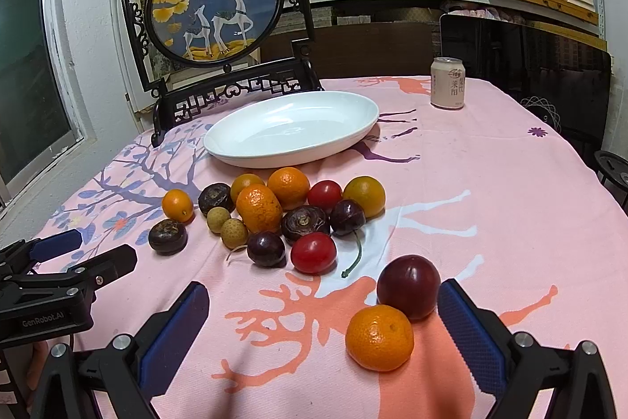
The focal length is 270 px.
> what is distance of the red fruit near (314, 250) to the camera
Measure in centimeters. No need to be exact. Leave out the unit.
19
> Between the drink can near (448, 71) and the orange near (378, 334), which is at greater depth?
drink can
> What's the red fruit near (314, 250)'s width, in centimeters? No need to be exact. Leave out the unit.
3
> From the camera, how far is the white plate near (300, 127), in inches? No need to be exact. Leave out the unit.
16
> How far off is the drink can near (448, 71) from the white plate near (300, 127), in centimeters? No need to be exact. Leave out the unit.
27
